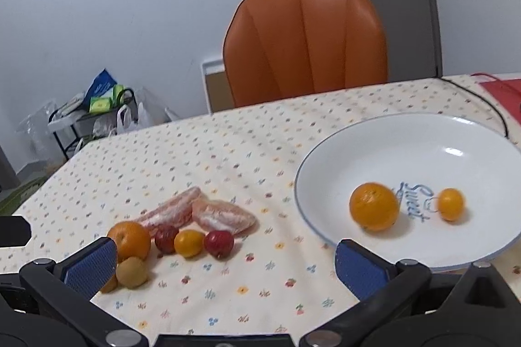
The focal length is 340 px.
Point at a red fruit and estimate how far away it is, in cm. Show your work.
Location: (218, 242)
Opposite edges: (204, 244), (234, 244)
Apparent size = 234 - 204 = 30 px
Real size ≈ 2.5 cm
Depth = focal length × real size / apparent size = 340 × 2.5 / 30 = 28.3 cm
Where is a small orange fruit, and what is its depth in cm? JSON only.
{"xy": [373, 203], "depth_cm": 23.1}
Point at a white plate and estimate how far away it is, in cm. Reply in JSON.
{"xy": [419, 155], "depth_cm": 29.7}
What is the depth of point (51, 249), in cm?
35.8
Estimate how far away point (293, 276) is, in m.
0.240
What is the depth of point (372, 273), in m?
0.098
